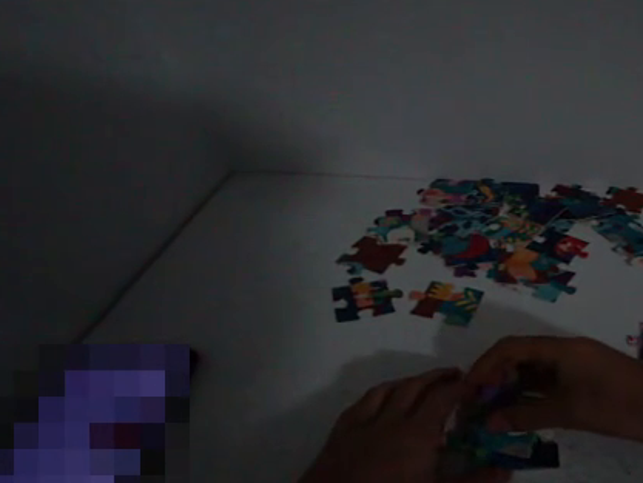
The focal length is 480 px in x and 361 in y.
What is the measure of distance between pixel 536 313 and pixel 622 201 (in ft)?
0.710

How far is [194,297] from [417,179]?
261 millimetres

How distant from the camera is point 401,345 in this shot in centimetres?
36.2

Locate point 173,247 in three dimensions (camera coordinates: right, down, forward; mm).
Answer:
(-121, 8, 519)

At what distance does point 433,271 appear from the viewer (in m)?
0.415

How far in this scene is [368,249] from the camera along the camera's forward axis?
18.05 inches

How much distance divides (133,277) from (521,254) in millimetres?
327

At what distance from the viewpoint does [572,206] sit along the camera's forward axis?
445mm

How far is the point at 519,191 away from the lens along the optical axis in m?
0.482

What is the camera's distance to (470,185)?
0.501m

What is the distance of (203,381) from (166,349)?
0.142ft

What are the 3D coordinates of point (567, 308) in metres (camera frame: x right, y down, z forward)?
(0.188, 0.072, 0.346)

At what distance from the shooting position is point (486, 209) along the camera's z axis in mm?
467

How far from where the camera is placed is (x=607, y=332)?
12.45 inches

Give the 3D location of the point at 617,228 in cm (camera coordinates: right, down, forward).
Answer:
(27.6, -1.9, 40.6)

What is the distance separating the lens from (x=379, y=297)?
0.405 meters
